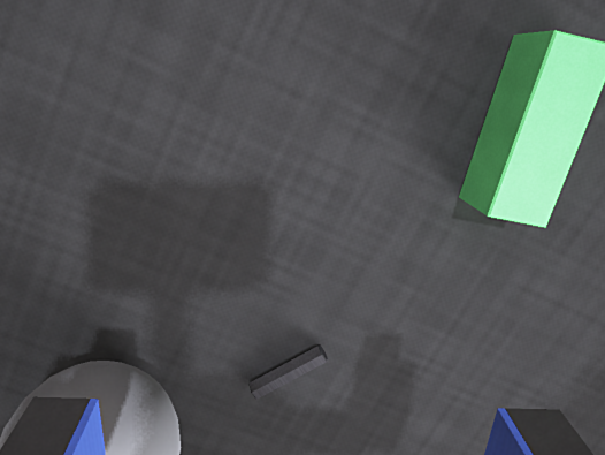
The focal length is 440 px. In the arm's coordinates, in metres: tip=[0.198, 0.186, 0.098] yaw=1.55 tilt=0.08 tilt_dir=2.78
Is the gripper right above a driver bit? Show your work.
Driver bit: at (288, 371)
Where the gripper would land: (279, 273)
Offset right in the image ≈ 0.006 m
Offset up in the image ≈ -0.044 m
Image right, in the arm's axes = (cos(yaw), sin(yaw)) = (cos(1.55), sin(1.55)) = (0.021, 1.000)
Image up, in the arm's axes = (-sin(yaw), cos(yaw)) = (-1.000, 0.021)
Move = offset right · image right + offset up · image up = 0.006 · (0.021, 1.000) + (-0.044) · (-1.000, 0.021) = (0.044, 0.005) m
Goal = tip + move = (0.198, 0.186) + (0.044, 0.005) = (0.242, 0.191) m
Length of the move = √(0.044² + 0.005²) = 0.044 m
Lined up (within 0.02 m)? 0.044 ≥ 0.02, so no
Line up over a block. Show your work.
Block: at (535, 124)
Where the gripper would land: (279, 273)
Offset right in the image ≈ 0.084 m
Offset up in the image ≈ 0.070 m
Image right, in the arm's axes = (cos(yaw), sin(yaw)) = (cos(1.55), sin(1.55)) = (0.021, 1.000)
Image up, in the arm's axes = (-sin(yaw), cos(yaw)) = (-1.000, 0.021)
Move = offset right · image right + offset up · image up = 0.084 · (0.021, 1.000) + 0.070 · (-1.000, 0.021) = (-0.068, 0.085) m
Goal = tip + move = (0.198, 0.186) + (-0.068, 0.085) = (0.130, 0.271) m
Length of the move = √((-0.068)² + 0.085²) = 0.109 m
Lined up already (within 0.02 m)? 0.109 ≥ 0.02, so no
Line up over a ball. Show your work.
Ball: at (123, 411)
Where the gripper would land: (279, 273)
Offset right in the image ≈ -0.055 m
Offset up in the image ≈ -0.033 m
Image right, in the arm's axes = (cos(yaw), sin(yaw)) = (cos(1.55), sin(1.55)) = (0.021, 1.000)
Image up, in the arm's axes = (-sin(yaw), cos(yaw)) = (-1.000, 0.021)
Move = offset right · image right + offset up · image up = -0.055 · (0.021, 1.000) + (-0.033) · (-1.000, 0.021) = (0.032, -0.056) m
Goal = tip + move = (0.198, 0.186) + (0.032, -0.056) = (0.230, 0.130) m
Length of the move = √(0.032² + (-0.056)²) = 0.064 m
Lined up already (within 0.02 m)? 0.064 ≥ 0.02, so no
